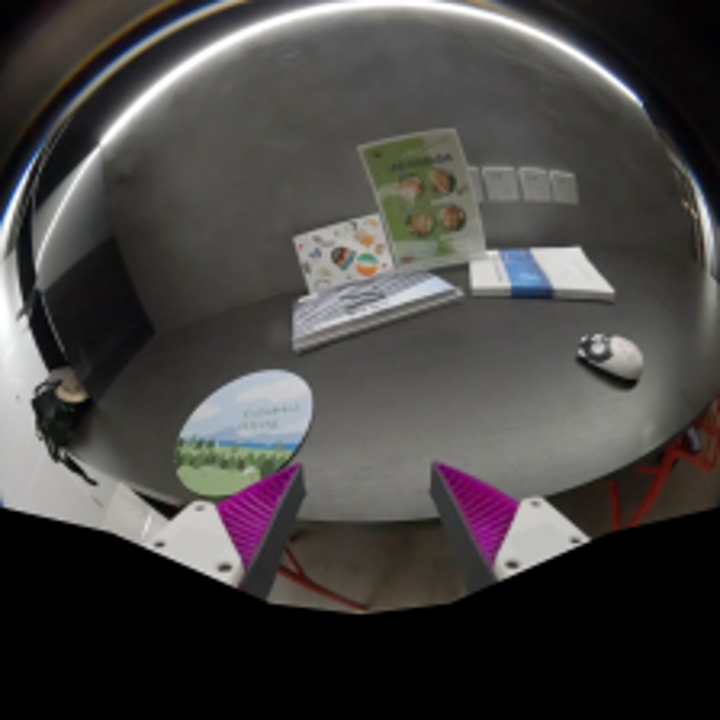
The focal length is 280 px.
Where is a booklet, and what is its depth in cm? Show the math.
Position in the image: (371, 306)
Endpoints: (293, 327), (443, 278)
Size in pixels = √((443 − 293)² + (327 − 278)²) = 158 px
True size ≈ 31.0 cm
Depth = focal length × true size / size in pixels = 280 × 31.0 / 158 = 54.9 cm
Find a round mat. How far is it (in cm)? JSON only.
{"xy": [245, 429], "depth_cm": 32.8}
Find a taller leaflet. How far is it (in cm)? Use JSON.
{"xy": [422, 197], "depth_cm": 51.2}
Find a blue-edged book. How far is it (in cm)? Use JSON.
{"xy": [541, 274], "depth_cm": 43.6}
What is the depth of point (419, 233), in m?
0.56
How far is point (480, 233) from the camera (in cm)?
53.6
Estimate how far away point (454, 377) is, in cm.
31.7
